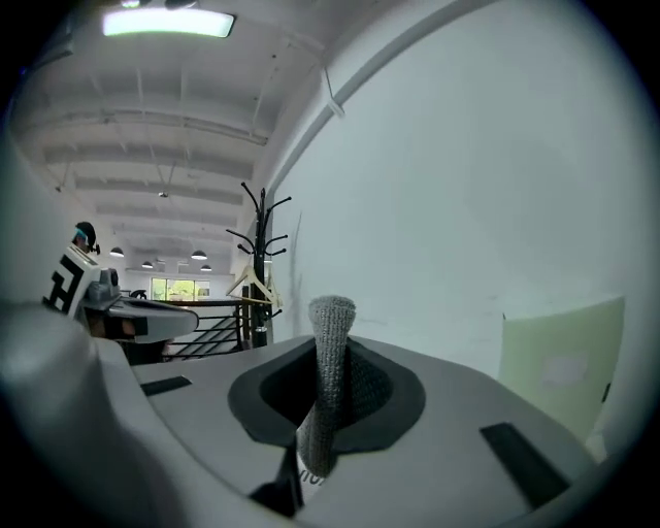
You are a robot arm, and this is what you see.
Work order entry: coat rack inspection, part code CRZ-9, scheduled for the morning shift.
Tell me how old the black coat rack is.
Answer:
The photo can't show how old the coat rack is.
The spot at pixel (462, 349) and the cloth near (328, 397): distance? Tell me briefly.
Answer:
About 14.2 inches apart.
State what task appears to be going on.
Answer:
The gripper seems to be holding or handling a grey knitted fabric item.
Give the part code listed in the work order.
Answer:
CRZ-9
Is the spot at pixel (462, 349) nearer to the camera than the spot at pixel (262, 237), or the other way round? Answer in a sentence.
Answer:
Pretty sure it's the spot at pixel (462, 349).
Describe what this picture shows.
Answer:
A fisheye view shows a grey knitted item held upright above a grey surface with a dark opening, in a white room with a black coat rack and hanging lamps in the background.
